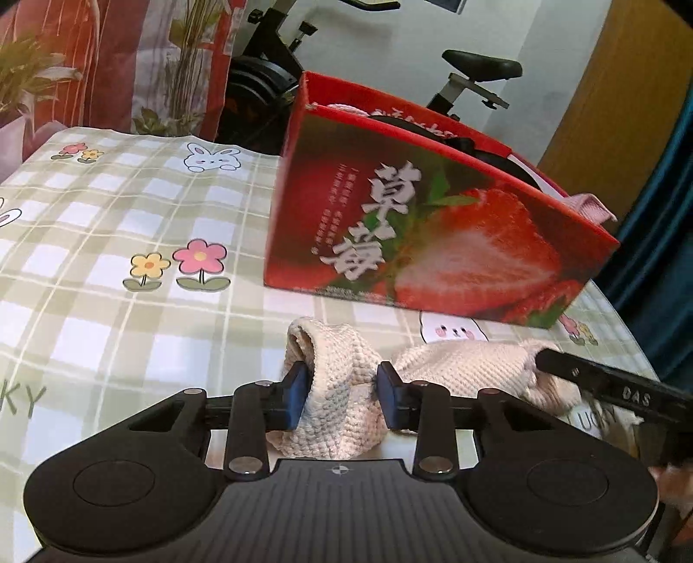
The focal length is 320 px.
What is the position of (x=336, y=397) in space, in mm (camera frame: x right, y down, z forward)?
(-2, 44, 128)

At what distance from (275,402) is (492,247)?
7.52 inches

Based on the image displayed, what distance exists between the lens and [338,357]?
5.23 inches

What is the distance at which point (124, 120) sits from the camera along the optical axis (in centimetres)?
46.1

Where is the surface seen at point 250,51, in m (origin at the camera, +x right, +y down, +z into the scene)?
(-0.290, -0.758, 0.782)

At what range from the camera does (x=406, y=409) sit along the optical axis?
0.321 feet

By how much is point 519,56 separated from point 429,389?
1.39m

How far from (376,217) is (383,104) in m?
0.23

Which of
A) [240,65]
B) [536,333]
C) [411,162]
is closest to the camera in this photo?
[411,162]

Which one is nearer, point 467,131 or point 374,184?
point 374,184

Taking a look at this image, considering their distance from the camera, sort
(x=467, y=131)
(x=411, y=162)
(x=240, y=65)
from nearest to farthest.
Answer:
(x=411, y=162), (x=467, y=131), (x=240, y=65)

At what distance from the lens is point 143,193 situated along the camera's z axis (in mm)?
259

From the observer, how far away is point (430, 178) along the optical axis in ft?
0.58

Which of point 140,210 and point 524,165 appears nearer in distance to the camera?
point 140,210

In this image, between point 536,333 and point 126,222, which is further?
point 536,333

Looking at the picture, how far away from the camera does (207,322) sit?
0.616ft

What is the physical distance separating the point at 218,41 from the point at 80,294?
2.606 feet

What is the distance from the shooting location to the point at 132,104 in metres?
0.46

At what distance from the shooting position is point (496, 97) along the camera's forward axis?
775 millimetres

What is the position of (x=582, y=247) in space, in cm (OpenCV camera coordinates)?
(21.1, -3.9, 22.4)

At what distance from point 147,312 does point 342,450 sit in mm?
142

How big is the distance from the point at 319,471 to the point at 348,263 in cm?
16.8

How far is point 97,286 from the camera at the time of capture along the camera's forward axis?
0.17 meters
